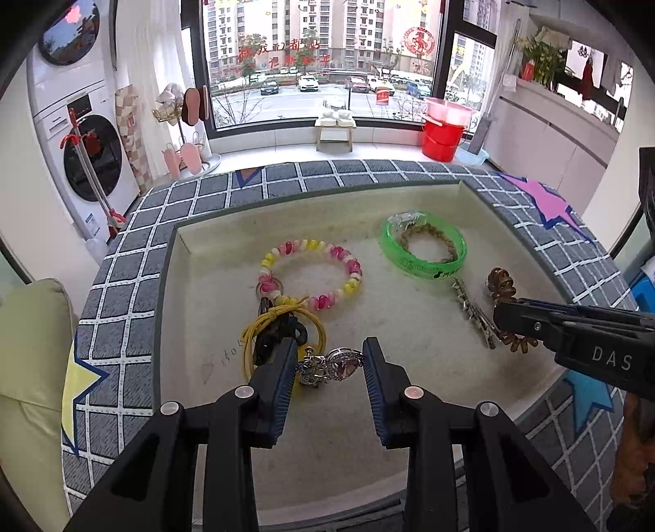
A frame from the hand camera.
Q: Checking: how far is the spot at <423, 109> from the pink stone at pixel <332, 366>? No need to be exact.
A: 2156 mm.
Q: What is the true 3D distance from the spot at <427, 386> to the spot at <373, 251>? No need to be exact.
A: 112 mm.
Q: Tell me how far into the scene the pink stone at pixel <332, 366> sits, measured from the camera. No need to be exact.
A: 118 mm.
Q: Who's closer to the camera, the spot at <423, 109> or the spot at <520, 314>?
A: The spot at <520, 314>.
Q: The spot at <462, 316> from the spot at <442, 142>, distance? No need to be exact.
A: 1798 mm.
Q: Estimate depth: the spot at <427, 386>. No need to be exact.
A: 134 mm.
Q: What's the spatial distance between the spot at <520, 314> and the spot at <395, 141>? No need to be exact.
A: 1986 mm.
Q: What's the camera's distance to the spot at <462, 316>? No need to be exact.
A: 165 mm.
